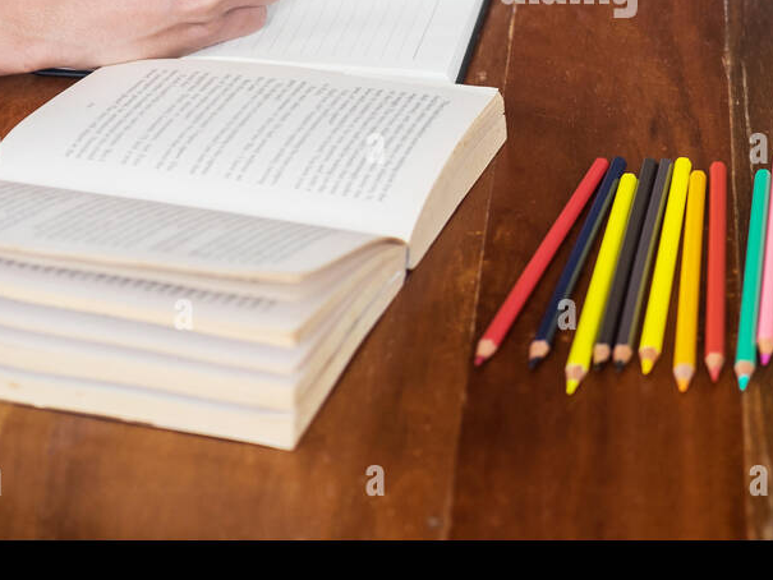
- Kindly provide the distance between the colored pencil near <716, 267> and the yellow colored pencil near <599, 284>. No need to be exact.
- 5 cm
